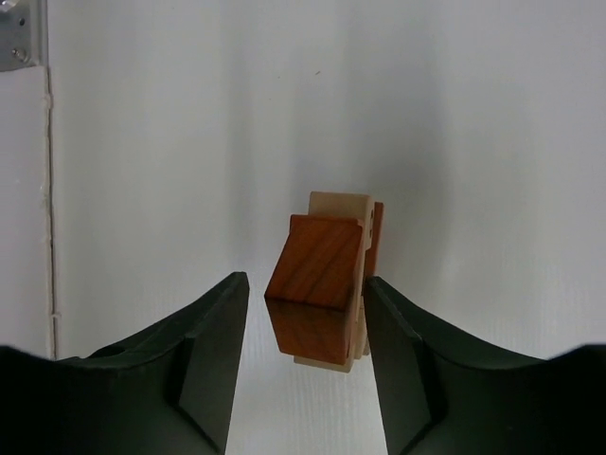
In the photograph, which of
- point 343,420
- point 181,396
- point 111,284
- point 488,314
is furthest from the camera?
point 111,284

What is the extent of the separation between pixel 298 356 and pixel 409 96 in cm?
19.5

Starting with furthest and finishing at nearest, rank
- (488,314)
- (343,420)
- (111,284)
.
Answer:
(111,284) → (343,420) → (488,314)

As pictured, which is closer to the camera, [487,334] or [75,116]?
[487,334]

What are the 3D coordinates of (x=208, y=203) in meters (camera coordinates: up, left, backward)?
(0.023, 0.082, -0.301)

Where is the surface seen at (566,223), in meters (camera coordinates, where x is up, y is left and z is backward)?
(0.006, -0.168, -0.242)

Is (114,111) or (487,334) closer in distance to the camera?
(487,334)

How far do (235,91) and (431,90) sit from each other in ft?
0.491

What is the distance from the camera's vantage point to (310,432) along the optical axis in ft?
0.921

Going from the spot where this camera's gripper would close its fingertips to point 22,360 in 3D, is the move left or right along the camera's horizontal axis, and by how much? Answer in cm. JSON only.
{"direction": "left", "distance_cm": 2.6}

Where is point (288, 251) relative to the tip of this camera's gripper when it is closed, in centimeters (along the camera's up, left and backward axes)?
(1.3, 0.6, -0.7)

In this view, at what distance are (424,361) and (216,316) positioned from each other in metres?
0.055

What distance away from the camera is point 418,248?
0.263 m

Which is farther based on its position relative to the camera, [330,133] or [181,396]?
[330,133]

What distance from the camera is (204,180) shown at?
0.302 m

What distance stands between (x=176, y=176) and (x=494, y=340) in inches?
10.65

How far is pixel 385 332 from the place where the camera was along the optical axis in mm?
108

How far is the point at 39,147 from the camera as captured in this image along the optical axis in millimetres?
335

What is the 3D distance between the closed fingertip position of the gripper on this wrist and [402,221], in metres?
0.139

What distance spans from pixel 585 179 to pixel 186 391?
0.885 feet

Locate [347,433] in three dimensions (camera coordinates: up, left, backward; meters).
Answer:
(-0.149, -0.027, -0.274)

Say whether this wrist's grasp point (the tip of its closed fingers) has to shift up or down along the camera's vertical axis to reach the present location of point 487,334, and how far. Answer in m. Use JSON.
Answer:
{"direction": "down", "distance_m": 0.048}

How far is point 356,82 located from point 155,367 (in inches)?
10.10

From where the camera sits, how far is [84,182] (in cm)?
32.9

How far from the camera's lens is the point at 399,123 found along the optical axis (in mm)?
267

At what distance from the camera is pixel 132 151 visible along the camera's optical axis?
0.318m

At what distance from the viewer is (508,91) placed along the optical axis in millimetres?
250
